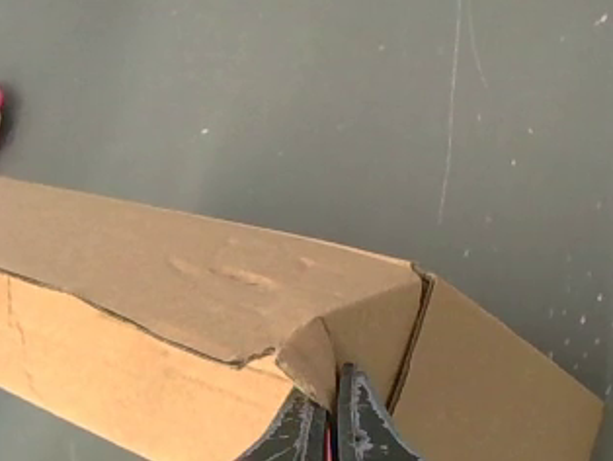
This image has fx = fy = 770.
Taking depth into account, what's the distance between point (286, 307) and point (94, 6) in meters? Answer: Around 0.490 m.
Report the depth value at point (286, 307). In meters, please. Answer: Around 0.147 m.
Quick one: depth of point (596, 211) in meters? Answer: Around 0.328 m.
